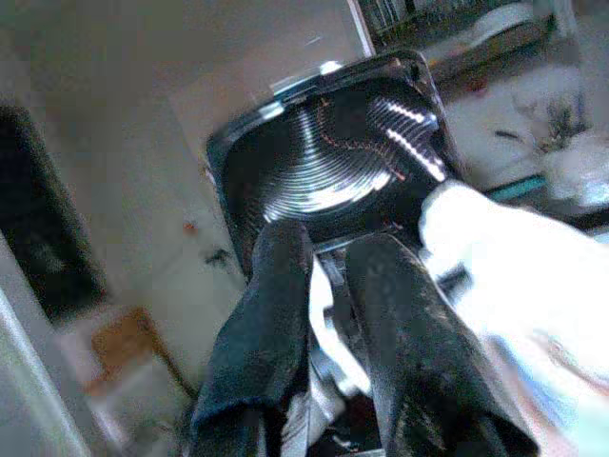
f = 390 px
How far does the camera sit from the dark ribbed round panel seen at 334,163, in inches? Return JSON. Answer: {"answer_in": 29.7}
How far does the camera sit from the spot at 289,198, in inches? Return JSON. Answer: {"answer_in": 30.7}
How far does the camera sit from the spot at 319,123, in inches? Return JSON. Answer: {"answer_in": 29.5}
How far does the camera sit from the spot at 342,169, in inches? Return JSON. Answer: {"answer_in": 29.6}
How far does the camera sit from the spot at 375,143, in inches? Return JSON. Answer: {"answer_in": 28.7}
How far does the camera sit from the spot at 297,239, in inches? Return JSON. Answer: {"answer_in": 3.7}
